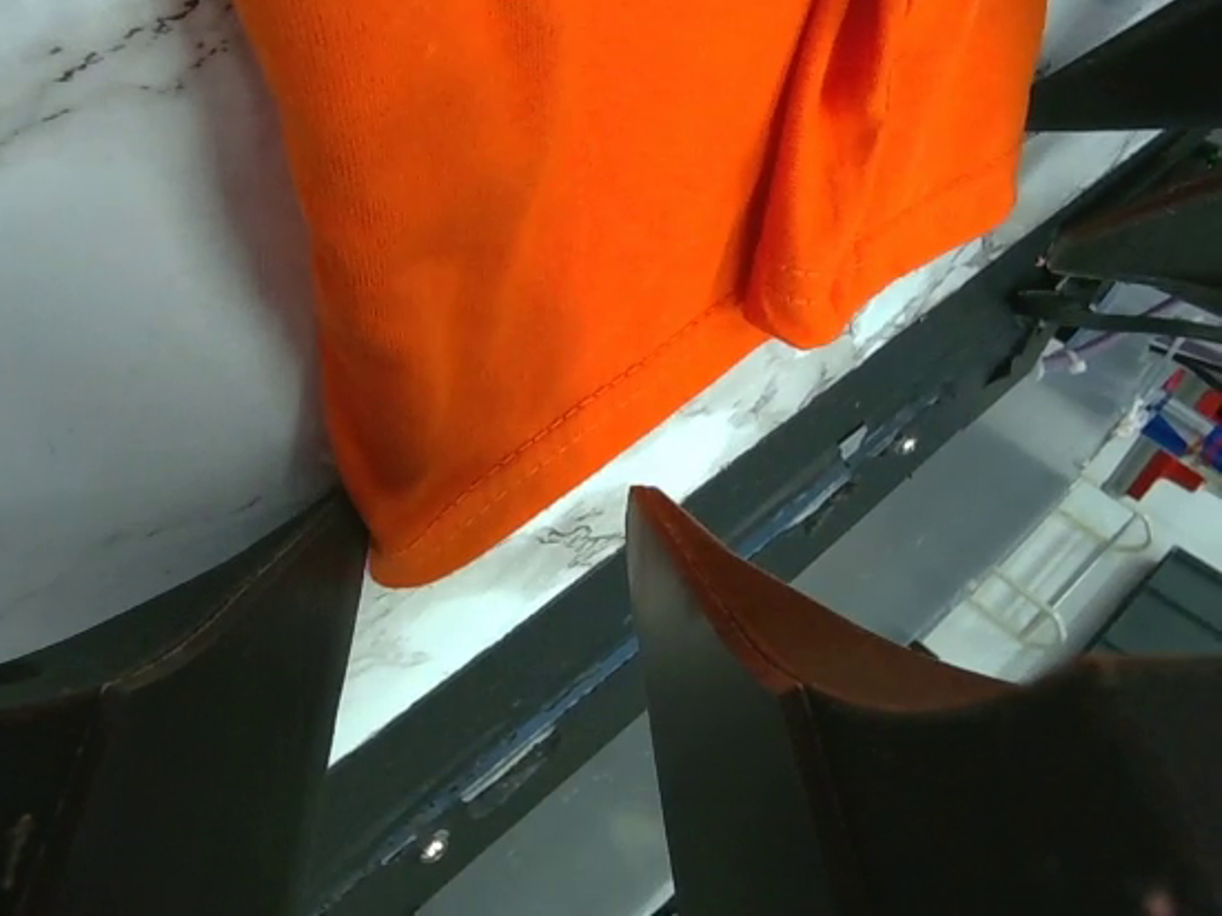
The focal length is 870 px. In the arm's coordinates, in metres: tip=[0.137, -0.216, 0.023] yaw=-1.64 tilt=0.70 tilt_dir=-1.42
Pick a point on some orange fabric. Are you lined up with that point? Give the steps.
Orange fabric: pixel (624, 107)
Spot straight below the gripper: (472, 495)
Error right in the image ≈ 0.032 m
Error up in the image ≈ 0.060 m
Image right, in the arm's axes = (cos(yaw), sin(yaw)) = (cos(-1.64), sin(-1.64)) = (-0.069, -0.998)
Image up, in the arm's axes = (-sin(yaw), cos(yaw)) = (0.998, -0.069)
Move = error right × image right + error up × image up = 0.032 × (-0.069, -0.998) + 0.060 × (0.998, -0.069) = (0.058, -0.036) m
New position = tip + move = (0.137, -0.216) + (0.058, -0.036) = (0.195, -0.252) m
Distance to move = √(0.058² + (-0.036)²) = 0.068 m
Lined up (within 0.02 m)? 0.068 ≥ 0.02, so no
